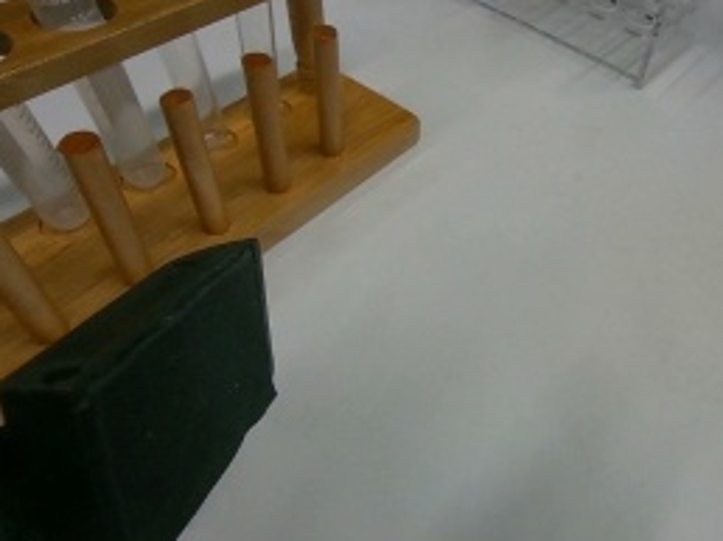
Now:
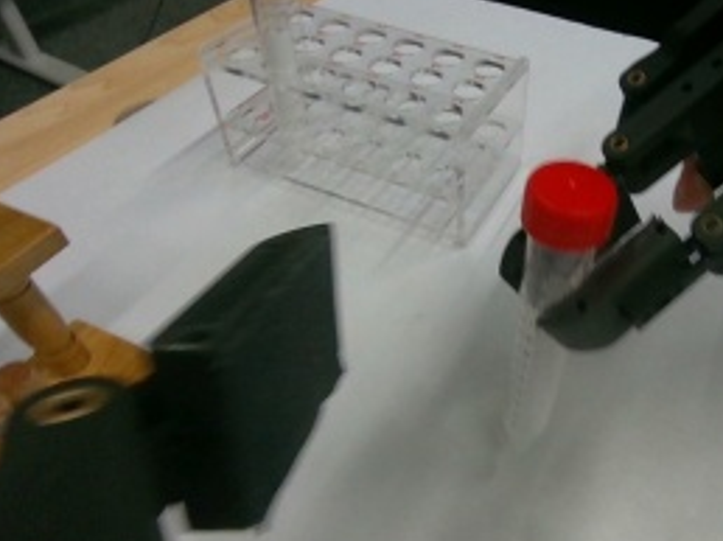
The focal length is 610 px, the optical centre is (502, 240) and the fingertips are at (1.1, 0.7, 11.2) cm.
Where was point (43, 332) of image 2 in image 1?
[311, 41]
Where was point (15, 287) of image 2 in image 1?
out of view
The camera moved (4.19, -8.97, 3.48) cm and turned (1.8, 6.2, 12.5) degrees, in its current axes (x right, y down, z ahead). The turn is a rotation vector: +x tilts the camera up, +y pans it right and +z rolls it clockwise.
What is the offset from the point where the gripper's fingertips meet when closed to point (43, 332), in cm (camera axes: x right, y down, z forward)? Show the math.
Match in image 1: (311, 41)
Lens distortion: small
Without the rotation = (311, 41) rotated by (-1.8, -6.2, -12.5) degrees = (200, 108)
Disparity in y = 108 - 332 = -224 px
Pixels from centre = 108 - 240 = -132 px
Depth = (focal length * move down - pixels from centre * move ahead) / disparity = (610 * (-8.97) - (-132) * 3.48) / (-224) = (-5471.7 - (-459.36)) / (-224) = -5012.34 / (-224) = 22.4 cm
Right of the camera ≈ -17.1 cm
Down from the camera ≈ 3.4 cm
Offset = (right, down, depth) - fingertips = (-17.1, 3.4, 22.4) - (1.1, 0.7, 11.2) = (-18.2, 2.7, 11.2) cm
Would closing now pinch that exact spot? no
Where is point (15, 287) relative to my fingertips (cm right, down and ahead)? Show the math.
Match in image 1: out of view, so can't triangulate
Estimated depth ≈ 19.3 cm
Right of the camera ≈ -15.6 cm
Down from the camera ≈ 1.5 cm
Offset = (right, down, depth) - fingertips = (-15.6, 1.5, 19.3) - (1.1, 0.7, 11.2) = (-16.7, 0.8, 8.1) cm
Would closing now pinch that exact spot? no
